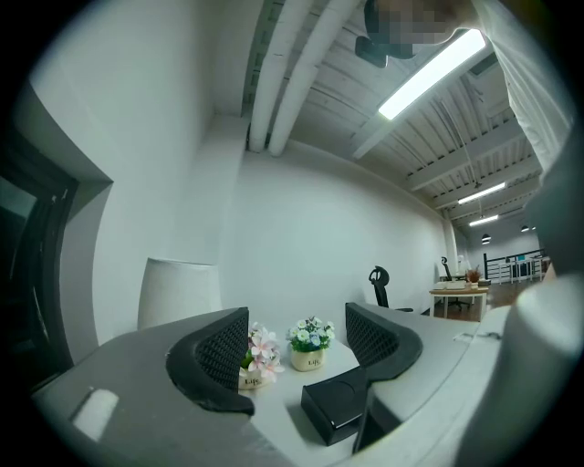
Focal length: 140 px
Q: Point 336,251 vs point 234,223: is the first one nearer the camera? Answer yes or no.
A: No.
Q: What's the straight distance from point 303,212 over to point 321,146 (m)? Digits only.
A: 0.95
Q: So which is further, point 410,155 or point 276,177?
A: point 410,155
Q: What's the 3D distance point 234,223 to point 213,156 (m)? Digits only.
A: 0.63
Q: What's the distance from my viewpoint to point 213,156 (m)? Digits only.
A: 0.99
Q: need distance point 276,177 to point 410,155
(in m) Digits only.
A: 2.33
